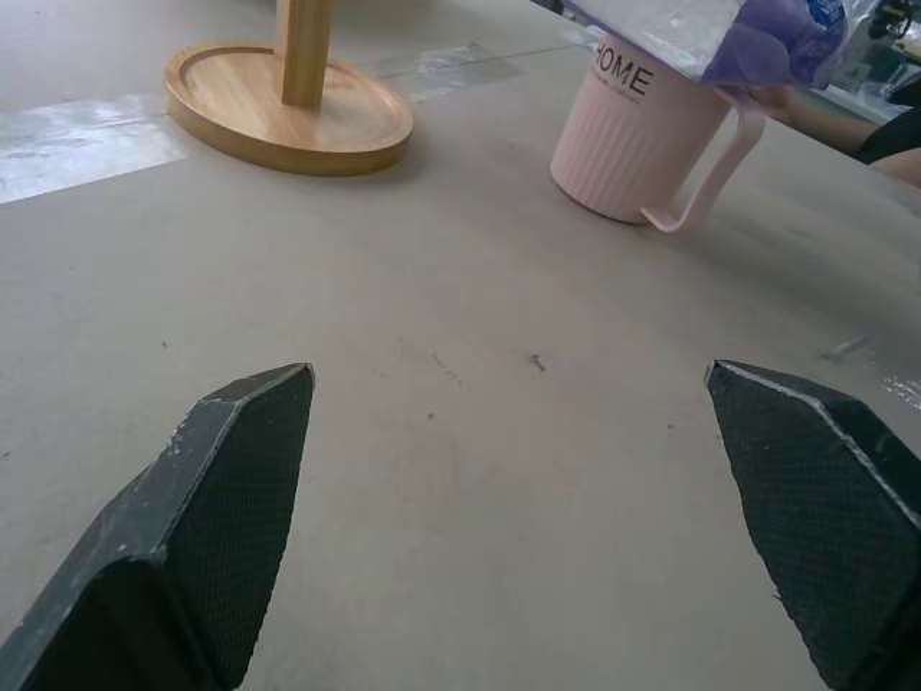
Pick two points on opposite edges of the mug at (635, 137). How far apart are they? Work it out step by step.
Actual size ≈ 8.8 cm
Edge pixels: (571, 109), (726, 178)
Apparent size = √((726 − 571)² + (178 − 109)²) = 170 px
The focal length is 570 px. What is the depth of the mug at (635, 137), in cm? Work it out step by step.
Depth = focal length × actual size ÷ apparent size = 570 × 8.8 ÷ 170 = 29.5 cm
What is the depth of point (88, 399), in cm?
14.7
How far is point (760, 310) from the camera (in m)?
0.295
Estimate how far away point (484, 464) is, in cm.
17.1
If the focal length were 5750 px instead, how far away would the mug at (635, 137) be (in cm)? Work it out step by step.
Depth = focal length × actual size ÷ apparent size = 5750 × 8.8 ÷ 170 = 297.6 cm
